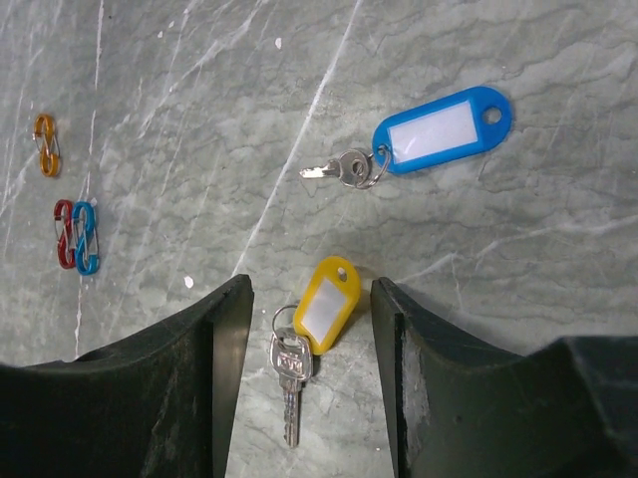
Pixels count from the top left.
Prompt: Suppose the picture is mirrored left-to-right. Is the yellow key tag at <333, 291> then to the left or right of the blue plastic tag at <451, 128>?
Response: right

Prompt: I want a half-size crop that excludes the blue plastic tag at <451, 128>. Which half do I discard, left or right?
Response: right

